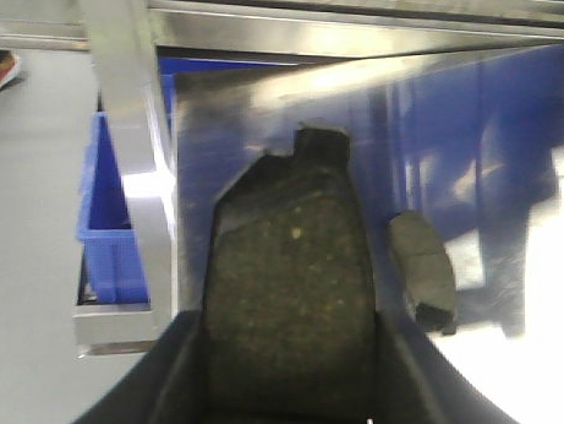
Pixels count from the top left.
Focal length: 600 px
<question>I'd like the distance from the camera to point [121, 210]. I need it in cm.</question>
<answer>Roughly 110 cm from the viewpoint.</answer>
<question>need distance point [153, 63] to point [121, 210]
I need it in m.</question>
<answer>They're about 0.51 m apart.</answer>
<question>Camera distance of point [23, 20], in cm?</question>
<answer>63 cm, roughly.</answer>
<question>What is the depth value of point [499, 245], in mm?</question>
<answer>442 mm.</answer>
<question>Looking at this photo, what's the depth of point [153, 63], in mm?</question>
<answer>The camera is 639 mm from point [153, 63].</answer>
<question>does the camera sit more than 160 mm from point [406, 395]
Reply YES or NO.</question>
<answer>NO</answer>
